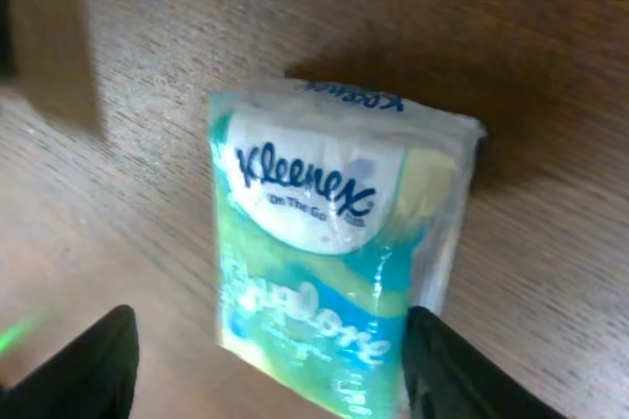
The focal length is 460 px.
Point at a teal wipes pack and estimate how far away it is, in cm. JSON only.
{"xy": [343, 162], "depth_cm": 7.9}
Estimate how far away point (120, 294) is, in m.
0.210
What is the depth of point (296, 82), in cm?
10.4
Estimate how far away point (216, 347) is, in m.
0.182
